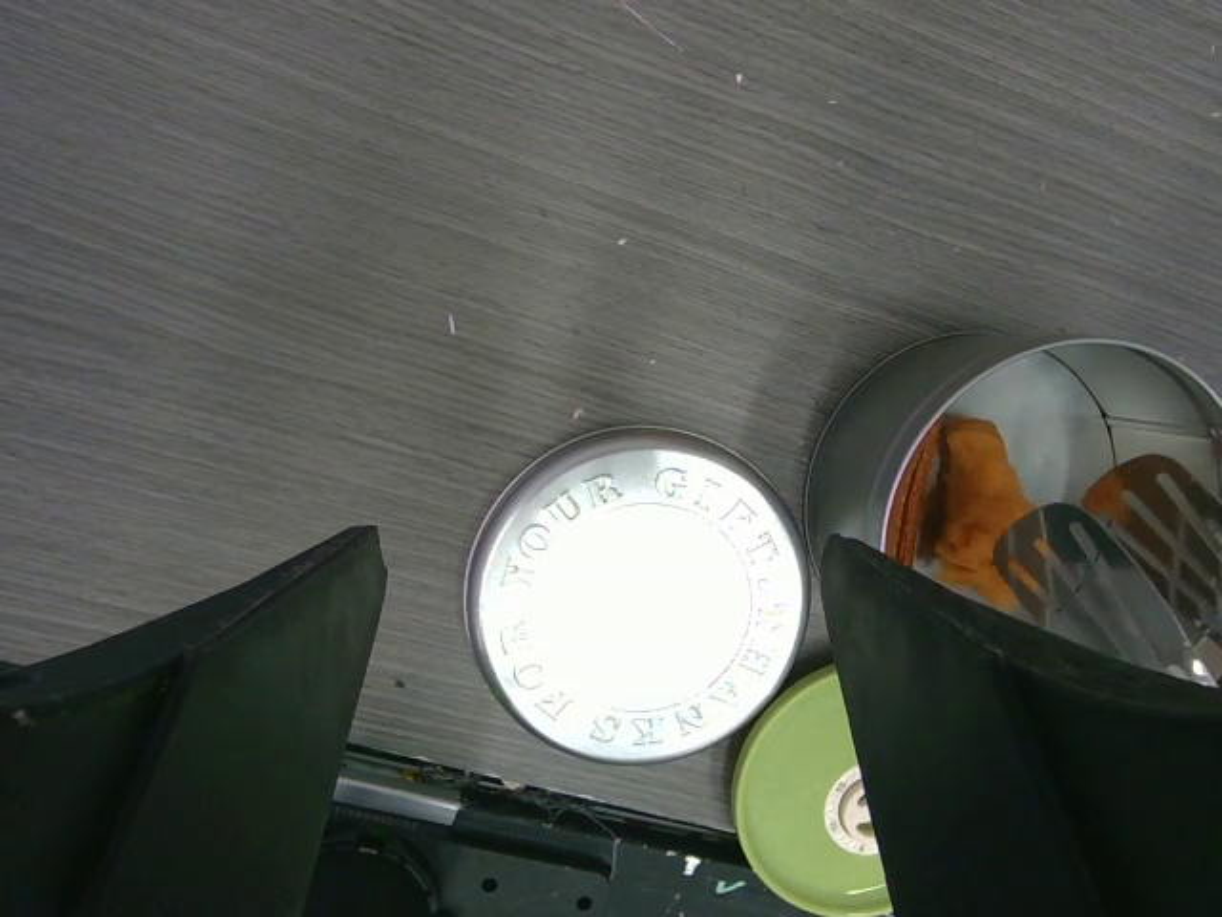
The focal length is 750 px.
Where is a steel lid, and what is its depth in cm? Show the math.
Position in the image: (638, 577)
Edges: (466, 595), (808, 595)
Size in pixels = 808 − 466 = 342 px
Real size ≈ 13.1 cm
Depth = focal length × real size / size in pixels = 750 × 13.1 / 342 = 28.7 cm
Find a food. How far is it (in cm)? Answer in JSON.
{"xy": [982, 488], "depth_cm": 27.1}
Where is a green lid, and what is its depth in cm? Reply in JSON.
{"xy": [804, 826], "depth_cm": 30.8}
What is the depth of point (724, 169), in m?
0.27
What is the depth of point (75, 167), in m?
0.24
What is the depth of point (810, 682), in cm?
29.7
